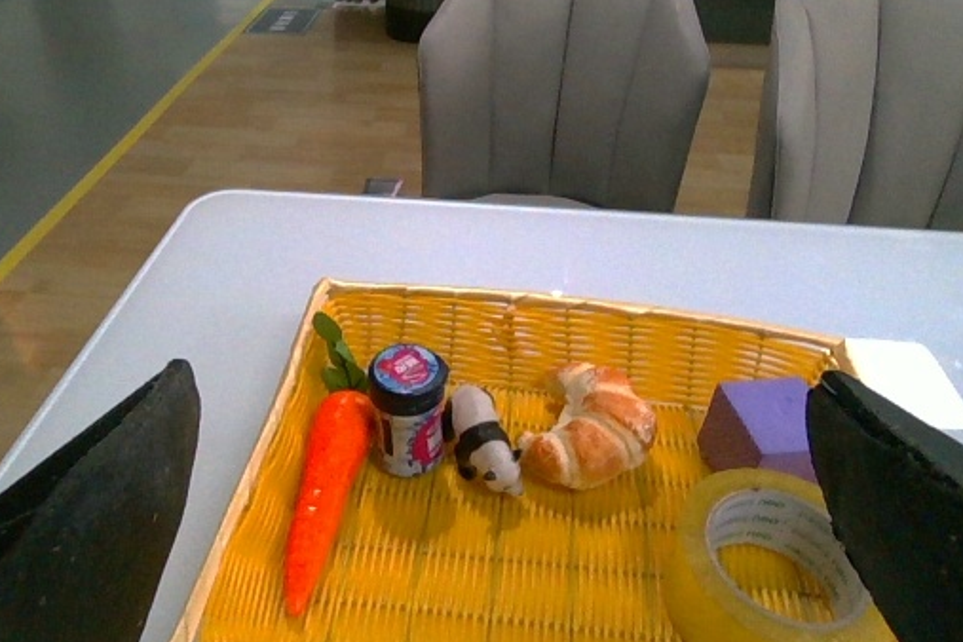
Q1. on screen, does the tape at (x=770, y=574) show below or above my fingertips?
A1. below

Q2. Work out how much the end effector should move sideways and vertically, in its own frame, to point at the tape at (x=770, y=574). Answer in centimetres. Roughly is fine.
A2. right 19, down 32

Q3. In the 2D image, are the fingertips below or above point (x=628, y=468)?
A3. above

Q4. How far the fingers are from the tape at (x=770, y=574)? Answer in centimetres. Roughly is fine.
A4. 43

